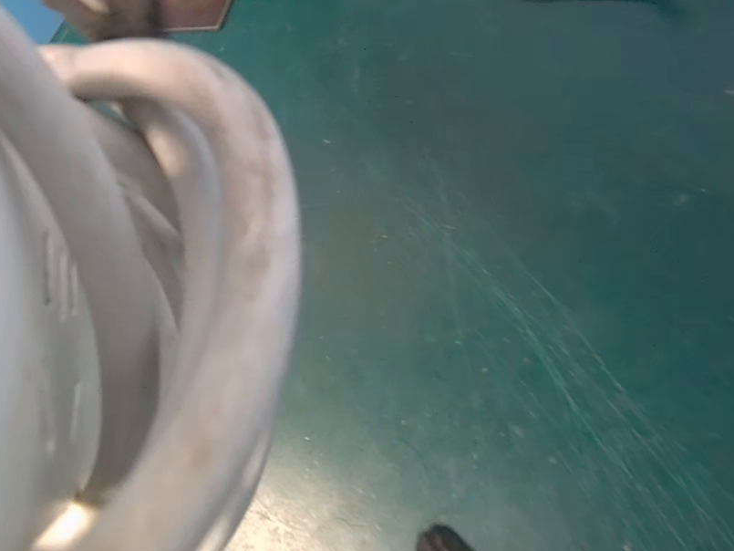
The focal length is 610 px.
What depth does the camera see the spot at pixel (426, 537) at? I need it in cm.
10.4

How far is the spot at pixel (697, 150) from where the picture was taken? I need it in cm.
29.6

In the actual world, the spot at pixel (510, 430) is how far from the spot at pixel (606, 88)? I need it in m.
0.150

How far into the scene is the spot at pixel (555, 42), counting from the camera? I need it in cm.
33.7

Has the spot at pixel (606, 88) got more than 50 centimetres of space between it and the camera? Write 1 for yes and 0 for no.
0

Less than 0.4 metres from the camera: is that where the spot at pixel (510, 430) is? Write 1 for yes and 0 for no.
1

